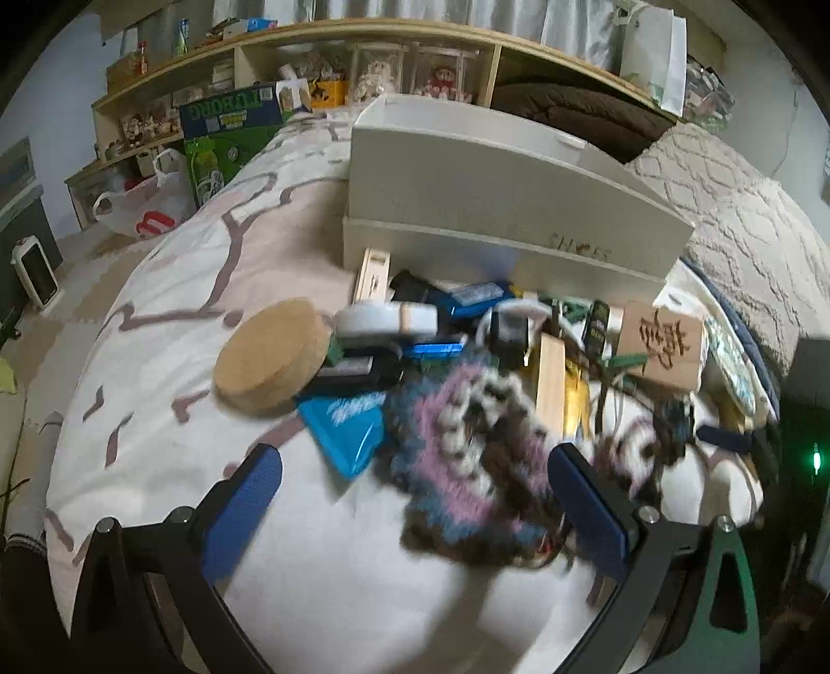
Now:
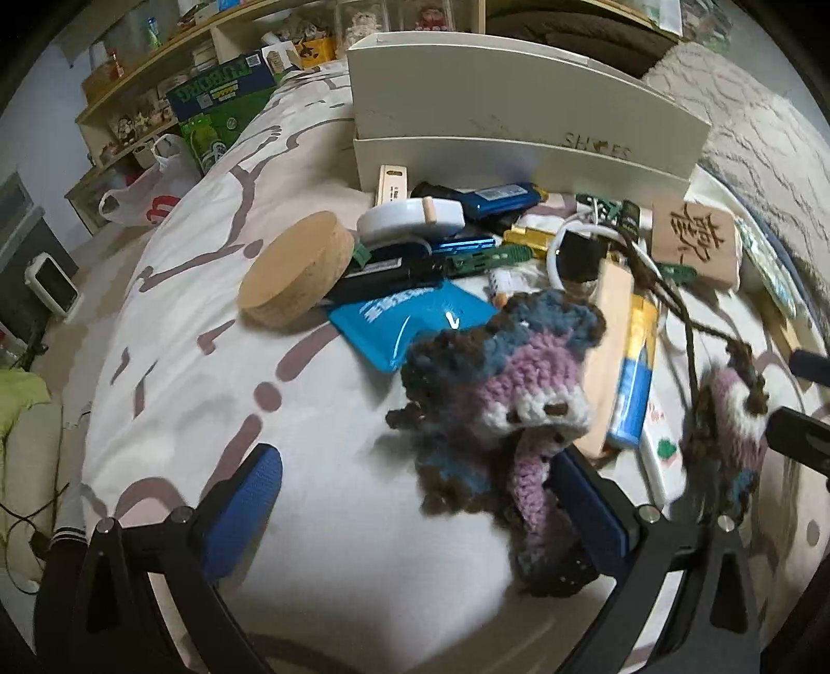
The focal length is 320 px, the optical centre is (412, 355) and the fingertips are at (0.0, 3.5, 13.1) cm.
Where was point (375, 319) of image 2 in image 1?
[341, 423]
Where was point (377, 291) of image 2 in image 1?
[346, 390]
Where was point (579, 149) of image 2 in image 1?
[561, 250]
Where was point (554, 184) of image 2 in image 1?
[532, 281]
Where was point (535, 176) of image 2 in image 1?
[513, 272]
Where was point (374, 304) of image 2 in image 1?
[342, 405]
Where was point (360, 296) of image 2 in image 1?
[330, 391]
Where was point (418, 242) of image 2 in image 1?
[390, 347]
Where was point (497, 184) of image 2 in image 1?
[476, 280]
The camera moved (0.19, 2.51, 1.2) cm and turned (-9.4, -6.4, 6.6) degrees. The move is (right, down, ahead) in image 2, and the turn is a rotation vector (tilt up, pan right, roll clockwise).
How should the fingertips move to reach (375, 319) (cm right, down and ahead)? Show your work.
Same point in image 1: (341, 423)
Lens distortion: small
With the camera's turn undone = (341, 423) rotated by (9.4, 6.4, -6.6) degrees = (384, 374)
Disparity in y = 374 − 319 = 55 px
Pixels from centre = 374 − 355 = 19 px
Depth = (focal length × move down − pixels from centre × move ahead) ÷ disparity = (320 × 2.51 − 19 × 1.2) ÷ 55 = (803.2 − 22.8) ÷ 55 = 780.4 ÷ 55 = 14.2 cm
Right of the camera = (x − centre x) × depth ÷ focal length = (375 − 412) × 14.2 ÷ 320 = -1.6 cm
Down from the camera = (y − centre y) × depth ÷ focal length = (319 − 355) × 14.2 ÷ 320 = -1.6 cm
From the fingertips = (right, down, depth) − fingertips = (-1.6, -1.6, 14.2) − (0.0, 3.5, 13.1) = (-1.6, -5.1, 1.1) cm
Between the fingers? no
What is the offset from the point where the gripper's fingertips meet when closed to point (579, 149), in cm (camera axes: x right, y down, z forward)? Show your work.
Same point in image 1: (561, 250)
Lens distortion: too large to triangulate
Depth by eye ≈ 17.9 cm
Right of the camera ≈ 12.6 cm
Down from the camera ≈ -15.5 cm
From the fingertips = (right, down, depth) − fingertips = (12.6, -15.5, 17.9) − (0.0, 3.5, 13.1) = (12.6, -19.0, 4.8) cm
Between the fingers? no
